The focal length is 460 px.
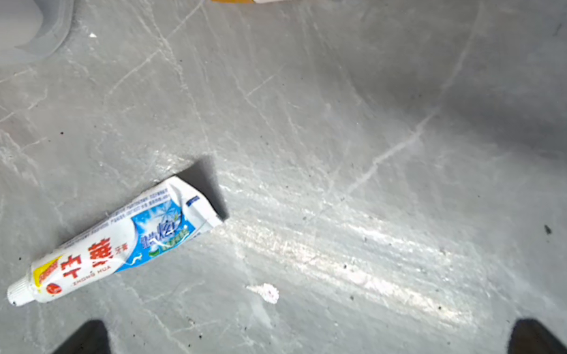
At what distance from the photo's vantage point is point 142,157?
20.8 cm

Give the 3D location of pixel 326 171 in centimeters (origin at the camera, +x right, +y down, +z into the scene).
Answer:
(1.7, -0.3, 18.4)

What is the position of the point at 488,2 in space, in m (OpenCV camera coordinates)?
(0.072, -0.057, 0.149)

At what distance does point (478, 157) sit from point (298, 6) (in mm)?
85

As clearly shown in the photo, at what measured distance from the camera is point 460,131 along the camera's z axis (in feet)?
0.537

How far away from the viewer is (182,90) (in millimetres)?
194

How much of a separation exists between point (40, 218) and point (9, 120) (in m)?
0.046

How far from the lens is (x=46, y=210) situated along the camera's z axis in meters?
0.232

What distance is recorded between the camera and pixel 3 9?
0.578 ft

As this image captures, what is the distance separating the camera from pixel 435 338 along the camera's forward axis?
0.188m

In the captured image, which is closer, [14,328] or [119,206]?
[119,206]

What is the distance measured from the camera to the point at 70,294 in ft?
0.785

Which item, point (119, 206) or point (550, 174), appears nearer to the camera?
point (550, 174)

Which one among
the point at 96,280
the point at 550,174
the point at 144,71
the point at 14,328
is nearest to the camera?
the point at 550,174

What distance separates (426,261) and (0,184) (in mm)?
203

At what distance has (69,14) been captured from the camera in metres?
0.201

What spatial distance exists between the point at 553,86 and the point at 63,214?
216 millimetres

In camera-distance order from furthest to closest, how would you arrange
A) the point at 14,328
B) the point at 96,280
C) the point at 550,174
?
the point at 14,328 → the point at 96,280 → the point at 550,174

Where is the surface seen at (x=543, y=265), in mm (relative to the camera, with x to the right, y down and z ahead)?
(93, 28, 167)

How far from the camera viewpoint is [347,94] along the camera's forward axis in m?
0.173

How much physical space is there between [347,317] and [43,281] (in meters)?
0.131

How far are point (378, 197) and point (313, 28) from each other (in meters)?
0.066

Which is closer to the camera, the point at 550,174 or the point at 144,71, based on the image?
the point at 550,174
